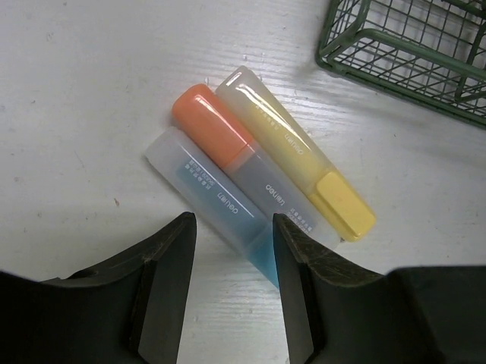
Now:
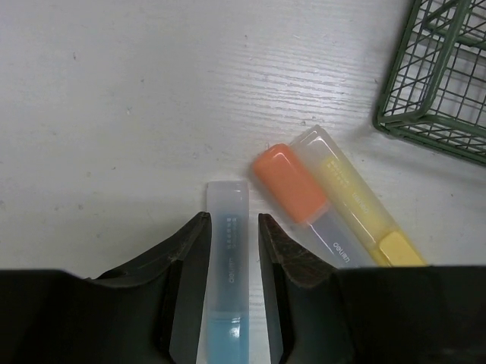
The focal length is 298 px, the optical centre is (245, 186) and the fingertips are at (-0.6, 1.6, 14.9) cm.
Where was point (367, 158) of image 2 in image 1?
[310, 96]
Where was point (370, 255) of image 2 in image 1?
[307, 199]
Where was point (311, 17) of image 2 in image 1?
out of view
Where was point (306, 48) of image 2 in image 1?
out of view
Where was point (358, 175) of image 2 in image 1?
[289, 115]
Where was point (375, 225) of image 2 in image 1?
[310, 167]
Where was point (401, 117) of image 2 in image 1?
[339, 41]
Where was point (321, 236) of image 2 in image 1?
[252, 179]
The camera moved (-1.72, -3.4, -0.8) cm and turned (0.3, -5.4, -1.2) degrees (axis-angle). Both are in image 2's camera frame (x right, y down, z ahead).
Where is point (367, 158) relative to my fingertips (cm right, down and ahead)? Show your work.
Same point in image 1: (310, 96)
Lens distortion: small
With the camera's turn undone = (310, 96) rotated by (-0.3, 5.4, 1.2) degrees = (342, 97)
Parallax in y = 97 - 158 = -61 px
Pixels from centre = 97 - 186 = -89 px
Depth = (focal length * move down - pixels from centre * move ahead) / parallax = (298 * (-3.4) - (-89) * (-0.8)) / (-61) = (-1013.2 - 71.2) / (-61) = -1084.4 / (-61) = 17.8 cm
Right of the camera = (x - centre x) * depth / focal length = (367 - 245) * 17.8 / 298 = 7.3 cm
Down from the camera = (y - centre y) * depth / focal length = (158 - 186) * 17.8 / 298 = -1.7 cm
From the fingertips = (right, down, depth) - fingertips = (7.3, -1.7, 17.8) - (-0.6, 1.6, 14.9) = (7.9, -3.3, 2.9) cm
Between the fingers? no
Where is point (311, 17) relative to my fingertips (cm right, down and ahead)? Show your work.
Same point in image 1: out of view, so can't triangulate
Depth by eye ~ 16.9 cm
Right of the camera = (x - centre x) * depth / focal length = (311 - 245) * 16.9 / 298 = 3.7 cm
Down from the camera = (y - centre y) * depth / focal length = (17 - 186) * 16.9 / 298 = -9.6 cm
From the fingertips = (right, down, depth) - fingertips = (3.7, -9.6, 16.9) - (-0.6, 1.6, 14.9) = (4.3, -11.2, 2.0) cm
Between the fingers? no
